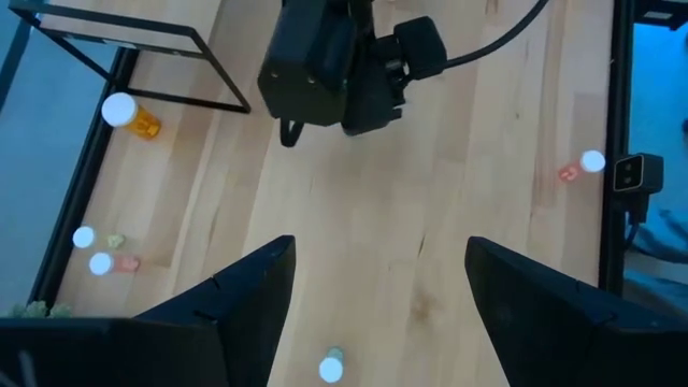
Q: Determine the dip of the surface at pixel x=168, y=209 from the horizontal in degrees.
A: 0
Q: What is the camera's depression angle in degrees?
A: 77
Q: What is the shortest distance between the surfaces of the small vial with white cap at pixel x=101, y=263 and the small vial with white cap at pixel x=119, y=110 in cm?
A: 16.3
